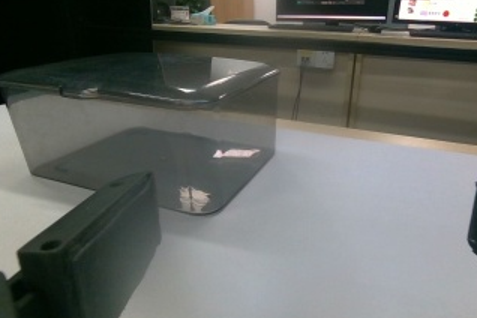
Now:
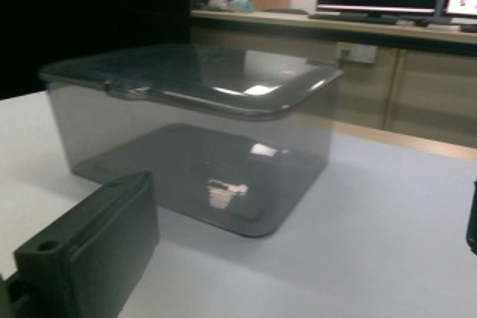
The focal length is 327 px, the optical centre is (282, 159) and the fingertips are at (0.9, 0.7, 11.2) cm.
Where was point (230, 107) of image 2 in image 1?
[172, 99]
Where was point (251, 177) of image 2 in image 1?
[201, 167]
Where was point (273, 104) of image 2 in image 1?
[212, 95]
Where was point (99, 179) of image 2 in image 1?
[60, 178]
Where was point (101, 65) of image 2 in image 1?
[56, 71]
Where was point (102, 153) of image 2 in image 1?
[63, 156]
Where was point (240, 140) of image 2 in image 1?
[196, 139]
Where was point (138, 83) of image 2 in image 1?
[90, 84]
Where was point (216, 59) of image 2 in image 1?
[167, 63]
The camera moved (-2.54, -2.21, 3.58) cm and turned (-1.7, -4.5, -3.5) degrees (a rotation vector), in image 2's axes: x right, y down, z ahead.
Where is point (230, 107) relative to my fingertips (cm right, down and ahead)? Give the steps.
Same point in image 1: (172, 99)
Lens distortion: small
With the camera's turn undone = (172, 99) rotated by (1.7, 4.5, 3.5) degrees = (203, 85)
Parallax in x = 203 - 230 = -27 px
Pixels from centre = 203 - 282 = -79 px
Depth = (focal length * move right - pixels from centre * move ahead) / parallax = (327 * (-2.54) - (-79) * 3.58) / (-27) = (-830.58 - (-282.82)) / (-27) = -547.76 / (-27) = 20.3 cm
Right of the camera = (x - centre x) * depth / focal length = (230 - 282) * 20.3 / 327 = -3.2 cm
Down from the camera = (y - centre y) * depth / focal length = (107 - 159) * 20.3 / 327 = -3.2 cm
From the fingertips = (right, down, depth) - fingertips = (-3.2, -3.2, 20.3) - (0.9, 0.7, 11.2) = (-4.1, -3.9, 9.1) cm
Would closing now pinch that exact spot? no
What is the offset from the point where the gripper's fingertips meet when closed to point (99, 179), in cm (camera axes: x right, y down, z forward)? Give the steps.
Same point in image 1: (60, 178)
Lens distortion: small
With the camera's turn undone = (60, 178) rotated by (1.7, 4.5, 3.5) degrees = (95, 155)
Parallax in y = 155 - 179 = -24 px
Pixels from centre = 155 - 159 = -4 px
Depth = (focal length * move down - pixels from centre * move ahead) / parallax = (327 * (-2.21) - (-4) * 3.58) / (-24) = (-722.67 - (-14.32)) / (-24) = -708.35 / (-24) = 29.5 cm
Right of the camera ~ -16.7 cm
Down from the camera ~ 1.8 cm
From the fingertips = (right, down, depth) - fingertips = (-16.7, 1.8, 29.5) - (0.9, 0.7, 11.2) = (-17.6, 1.1, 18.3) cm
Would closing now pinch that exact spot? no
